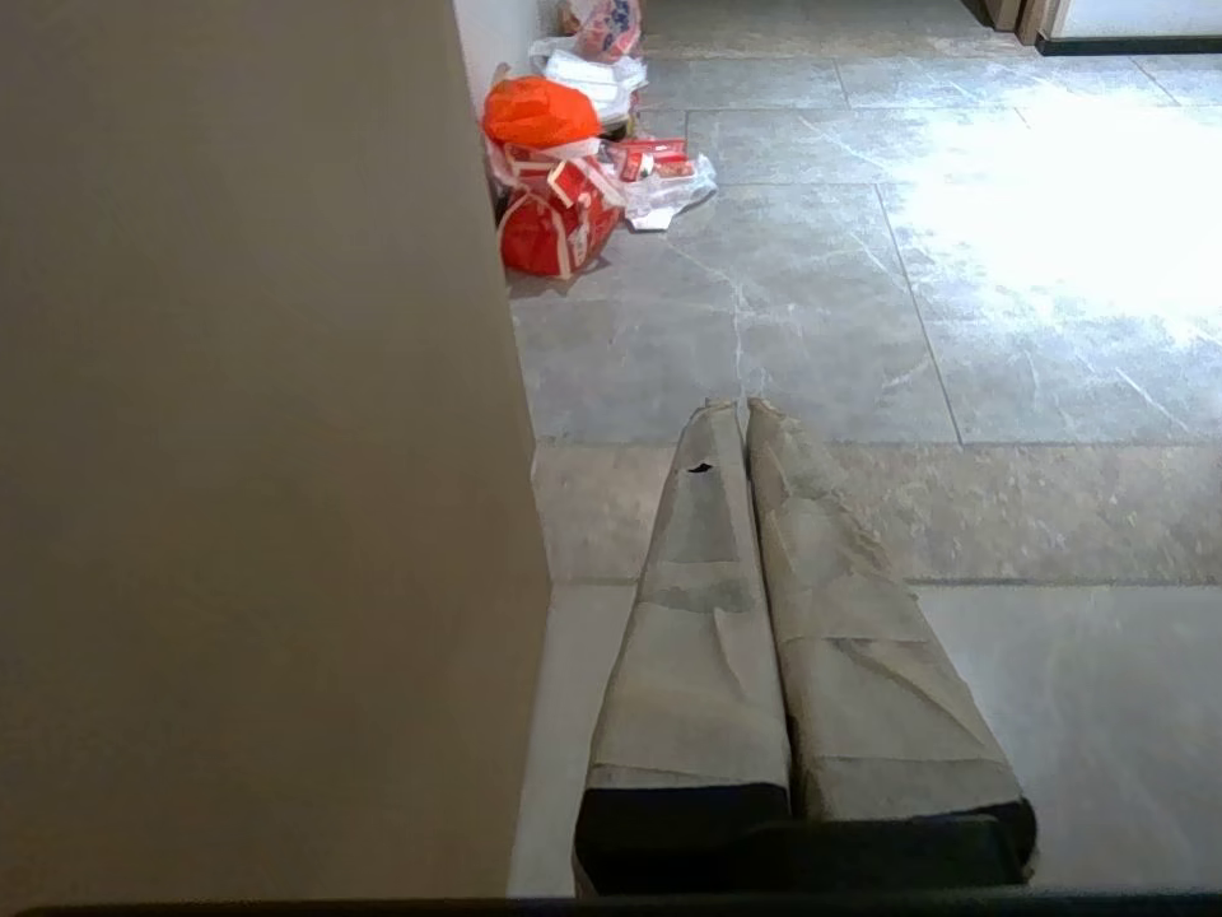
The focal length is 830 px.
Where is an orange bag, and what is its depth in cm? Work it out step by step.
Position in the image: (541, 116)
Opposite edges: (541, 78), (541, 148)
Size in pixels = 148 − 78 = 70 px
True size ≈ 12.0 cm
Depth = focal length × true size / size in pixels = 830 × 12.0 / 70 = 142.3 cm
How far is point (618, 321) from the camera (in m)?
1.412
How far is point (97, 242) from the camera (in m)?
0.252
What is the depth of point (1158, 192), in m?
1.706
